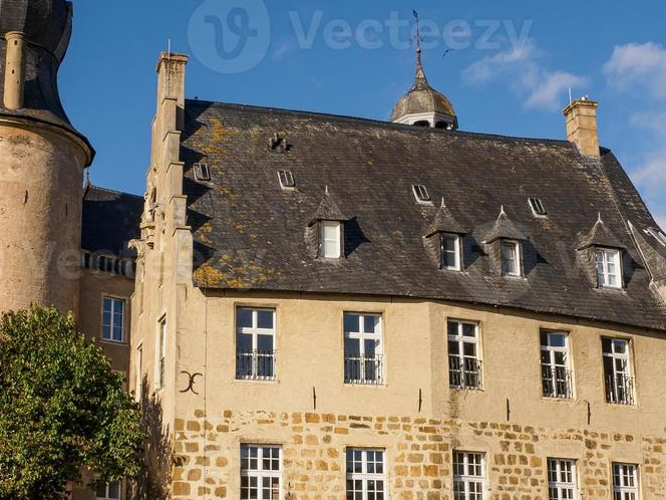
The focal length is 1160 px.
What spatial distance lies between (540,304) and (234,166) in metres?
8.67

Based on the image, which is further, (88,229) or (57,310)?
(88,229)

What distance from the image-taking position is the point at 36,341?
1086 inches

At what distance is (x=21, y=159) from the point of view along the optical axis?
112 feet

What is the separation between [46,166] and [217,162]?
679 cm

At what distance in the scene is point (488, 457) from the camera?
28067mm

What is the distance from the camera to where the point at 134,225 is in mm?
41741

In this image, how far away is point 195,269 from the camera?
2765 centimetres

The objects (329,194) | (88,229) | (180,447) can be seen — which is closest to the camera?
(180,447)

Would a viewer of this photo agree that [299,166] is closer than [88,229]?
Yes

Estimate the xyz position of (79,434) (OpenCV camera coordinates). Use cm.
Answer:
(-589, 429, 2661)

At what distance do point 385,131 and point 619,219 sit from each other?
23.1ft

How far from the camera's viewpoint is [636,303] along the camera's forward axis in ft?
103

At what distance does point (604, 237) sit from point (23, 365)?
51.1 ft

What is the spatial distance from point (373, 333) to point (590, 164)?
11148mm

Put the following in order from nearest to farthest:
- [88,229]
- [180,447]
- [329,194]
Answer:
[180,447] < [329,194] < [88,229]

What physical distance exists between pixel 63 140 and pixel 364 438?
14.4m

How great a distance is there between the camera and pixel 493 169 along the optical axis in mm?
34338

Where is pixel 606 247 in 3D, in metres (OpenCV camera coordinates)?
(7.20, -0.05, 31.75)

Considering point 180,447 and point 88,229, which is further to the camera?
point 88,229

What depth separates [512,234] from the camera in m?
30.7

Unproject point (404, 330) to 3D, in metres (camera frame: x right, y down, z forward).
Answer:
(1.71, 1.95, 28.28)

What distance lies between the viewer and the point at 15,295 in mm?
33184
